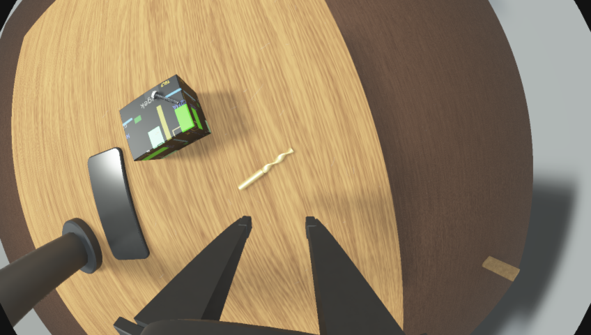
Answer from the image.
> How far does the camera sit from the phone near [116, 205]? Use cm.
18.2 cm
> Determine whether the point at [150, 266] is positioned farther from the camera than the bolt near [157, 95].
yep
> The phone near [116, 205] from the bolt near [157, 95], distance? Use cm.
16.2 cm
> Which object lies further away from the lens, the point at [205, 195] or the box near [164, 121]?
the point at [205, 195]
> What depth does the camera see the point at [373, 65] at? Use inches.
43.3 in
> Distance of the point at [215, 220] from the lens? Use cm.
21.5 cm
